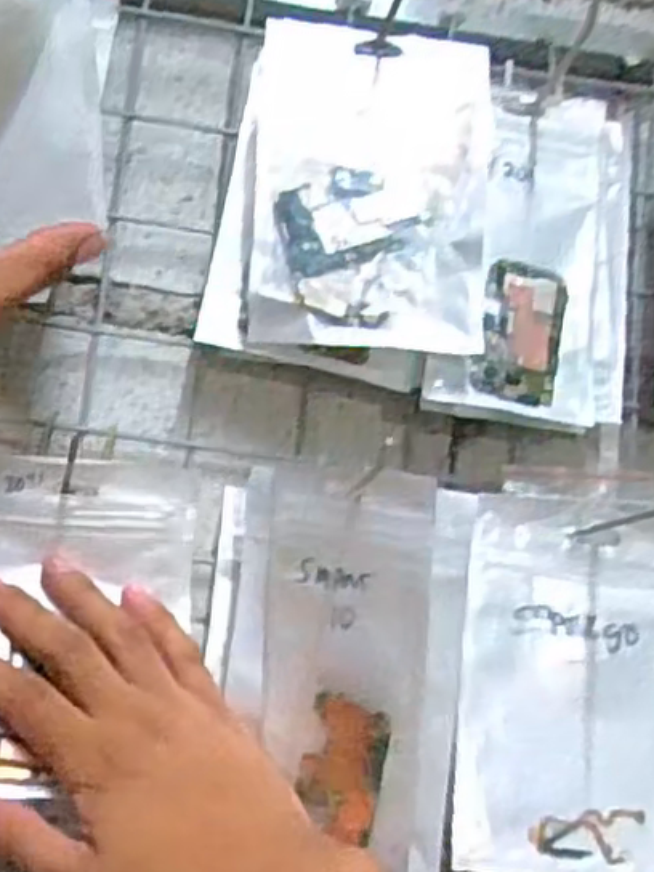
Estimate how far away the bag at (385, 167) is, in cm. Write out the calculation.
Edges: (368, 35), (368, 349)
Real size: about 14.4 cm
Size in the image = 349 - 35 = 314 px
Focal length: about 1000 px
Depth = focal length * real size / size in the image = 1000 * 14.4 / 314 = 45.9 cm
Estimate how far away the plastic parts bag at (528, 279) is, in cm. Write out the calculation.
Edges: (566, 98), (524, 424)
Real size: about 16.0 cm
Size in the image = sqrt((566 - 524)^2 + (424 - 98)^2) = 329 px
Depth = focal length * real size / size in the image = 1000 * 16.0 / 329 = 48.6 cm
